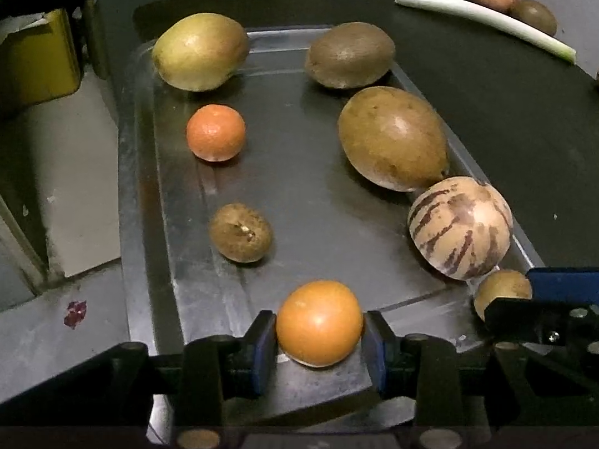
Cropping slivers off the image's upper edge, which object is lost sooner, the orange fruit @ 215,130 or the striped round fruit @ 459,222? the orange fruit
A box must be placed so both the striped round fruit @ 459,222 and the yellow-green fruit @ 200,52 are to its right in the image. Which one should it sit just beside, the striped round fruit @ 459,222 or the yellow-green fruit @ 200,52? the yellow-green fruit
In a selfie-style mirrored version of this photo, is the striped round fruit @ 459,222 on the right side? no
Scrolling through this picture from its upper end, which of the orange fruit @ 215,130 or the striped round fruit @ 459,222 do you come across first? the orange fruit
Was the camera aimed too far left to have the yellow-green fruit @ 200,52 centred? no
